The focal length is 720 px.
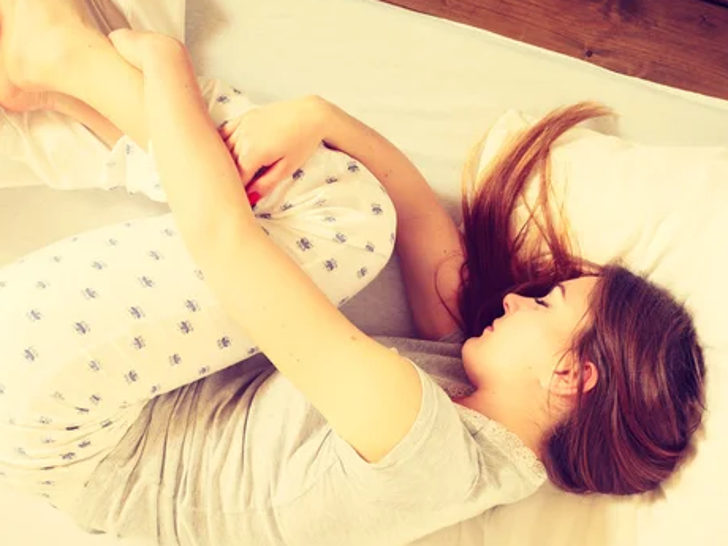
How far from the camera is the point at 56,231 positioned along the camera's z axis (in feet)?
2.83

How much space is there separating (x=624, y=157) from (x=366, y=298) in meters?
0.36

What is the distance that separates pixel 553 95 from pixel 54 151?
2.12ft

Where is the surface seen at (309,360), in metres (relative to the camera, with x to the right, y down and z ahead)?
(-0.05, 0.08, 0.66)

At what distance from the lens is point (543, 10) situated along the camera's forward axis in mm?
1059

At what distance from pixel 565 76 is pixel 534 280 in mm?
321

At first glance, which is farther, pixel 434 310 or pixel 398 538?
pixel 434 310

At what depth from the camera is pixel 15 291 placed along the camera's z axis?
0.69 meters

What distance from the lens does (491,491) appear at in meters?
0.73

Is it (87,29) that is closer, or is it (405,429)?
(405,429)

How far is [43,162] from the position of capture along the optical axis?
0.82m

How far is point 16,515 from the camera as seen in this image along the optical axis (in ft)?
2.77

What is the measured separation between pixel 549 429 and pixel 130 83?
564mm

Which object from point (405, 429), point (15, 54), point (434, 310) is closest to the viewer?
point (405, 429)

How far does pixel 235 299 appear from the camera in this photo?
0.67 m

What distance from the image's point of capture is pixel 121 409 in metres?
0.74

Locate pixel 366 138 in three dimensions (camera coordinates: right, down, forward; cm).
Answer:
(0, -16, 84)

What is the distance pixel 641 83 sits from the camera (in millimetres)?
1014

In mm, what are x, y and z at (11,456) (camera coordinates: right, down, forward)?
(-355, 185, 718)

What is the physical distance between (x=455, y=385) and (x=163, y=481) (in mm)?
332

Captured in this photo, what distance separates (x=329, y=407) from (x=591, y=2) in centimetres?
76

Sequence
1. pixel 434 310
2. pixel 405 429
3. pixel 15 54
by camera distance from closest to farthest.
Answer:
pixel 405 429, pixel 15 54, pixel 434 310
